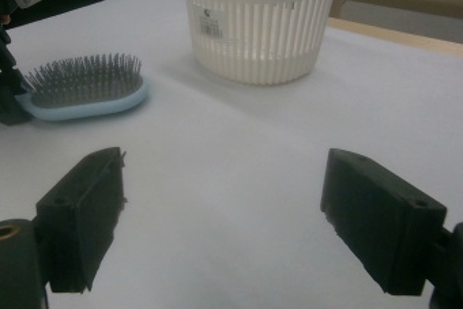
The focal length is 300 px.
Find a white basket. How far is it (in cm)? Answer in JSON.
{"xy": [256, 19], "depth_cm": 26.5}
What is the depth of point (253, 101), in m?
0.290
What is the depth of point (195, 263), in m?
0.172
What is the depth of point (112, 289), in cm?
16.3
